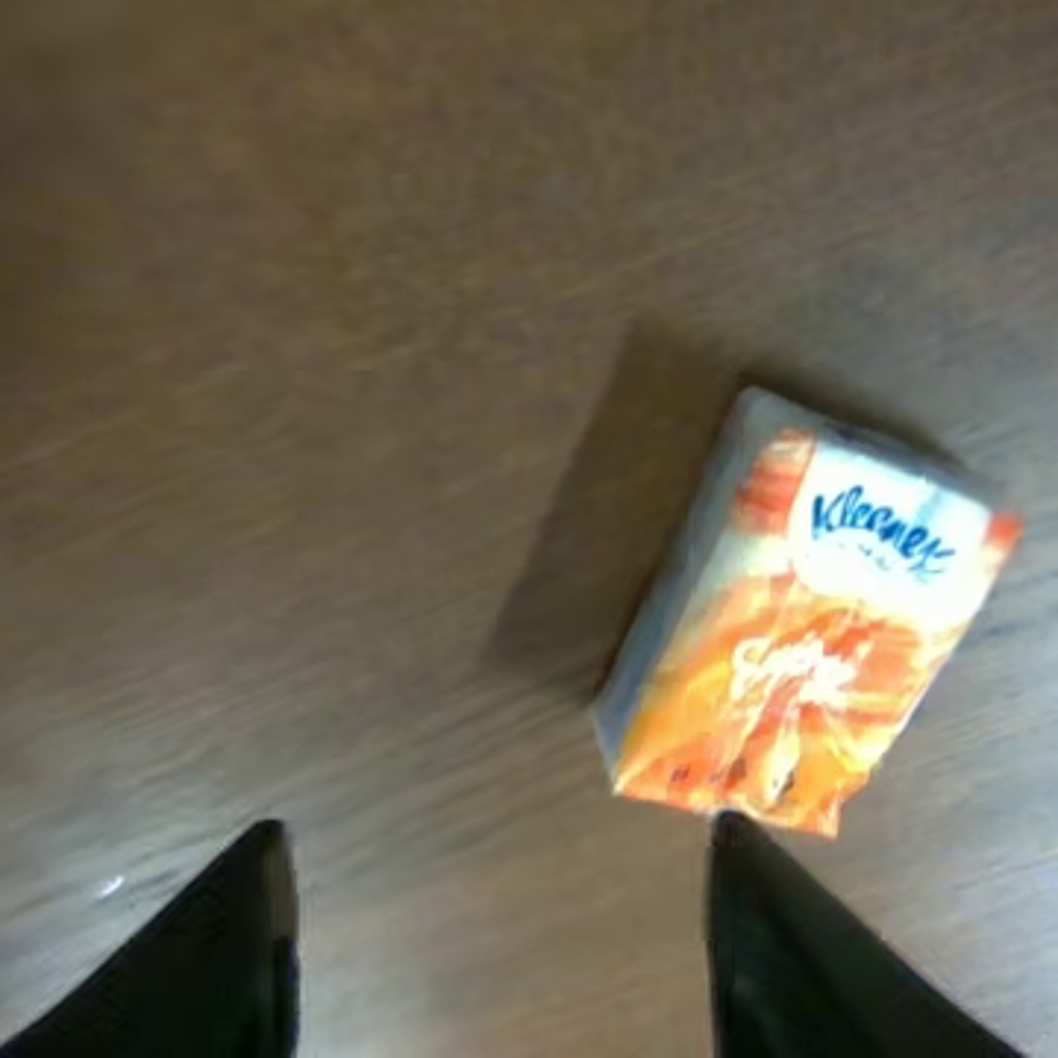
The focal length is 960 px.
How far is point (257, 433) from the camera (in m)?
0.166
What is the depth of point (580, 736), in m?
0.201
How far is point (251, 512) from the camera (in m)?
0.173
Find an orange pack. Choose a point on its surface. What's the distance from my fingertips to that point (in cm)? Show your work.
Where the fingertips would meet: pixel (499, 868), depth: about 9.5 cm
Orange pack: pixel (841, 548), depth: about 15.8 cm
Forward = object depth - fingertip depth = 15.8 - 9.5 = 6.3 cm
Right of the fingertips: about 5.6 cm
Down from the fingertips: about -3.1 cm
Total distance = sqrt(forward^2 + right^2 + down^2) = sqrt(6.3^2 + 5.6^2 + (-3.1)^2) = 9.0 cm
